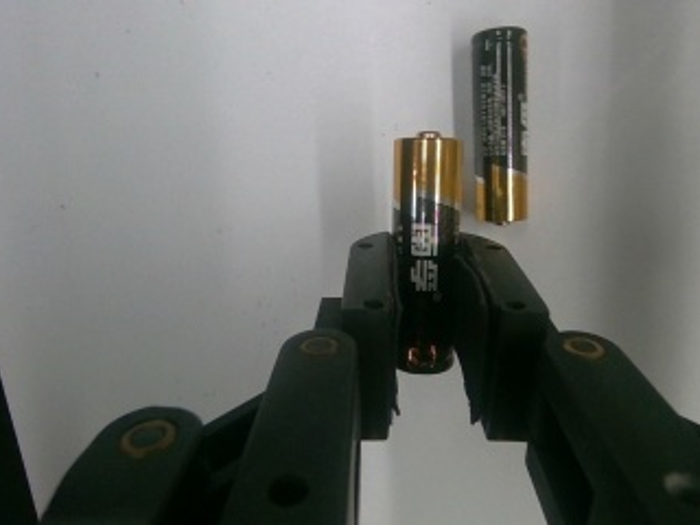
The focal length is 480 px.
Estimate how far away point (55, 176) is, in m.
0.13
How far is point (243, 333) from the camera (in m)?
0.14
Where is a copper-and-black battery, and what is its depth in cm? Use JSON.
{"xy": [497, 44], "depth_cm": 11.8}
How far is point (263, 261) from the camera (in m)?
0.14
